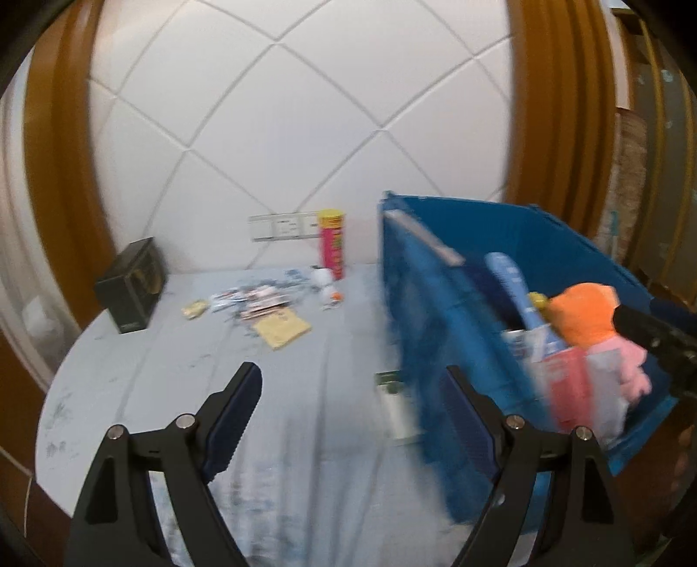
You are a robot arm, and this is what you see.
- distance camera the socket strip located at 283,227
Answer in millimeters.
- 804mm
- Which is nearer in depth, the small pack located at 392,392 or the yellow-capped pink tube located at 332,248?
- the small pack
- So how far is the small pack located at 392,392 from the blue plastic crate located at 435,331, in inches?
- 8.8in
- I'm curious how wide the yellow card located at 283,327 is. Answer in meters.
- 0.104m
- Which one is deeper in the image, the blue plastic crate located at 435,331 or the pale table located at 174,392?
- the pale table
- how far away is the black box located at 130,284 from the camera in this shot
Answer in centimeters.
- 54.2cm
